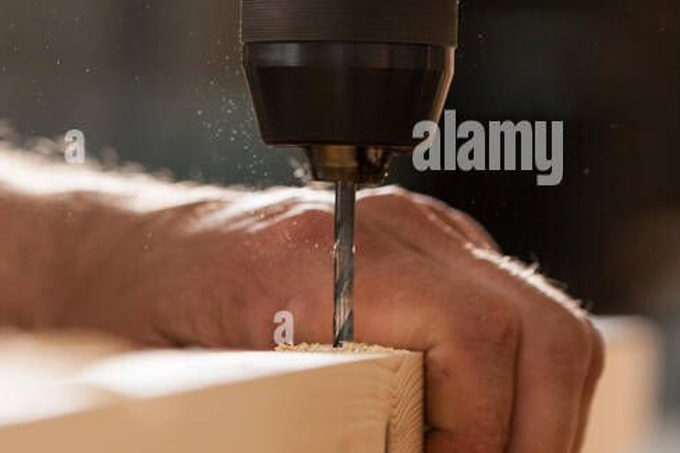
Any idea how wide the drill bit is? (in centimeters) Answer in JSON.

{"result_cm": 0.5}

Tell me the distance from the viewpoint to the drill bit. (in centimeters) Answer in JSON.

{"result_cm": 74.0}

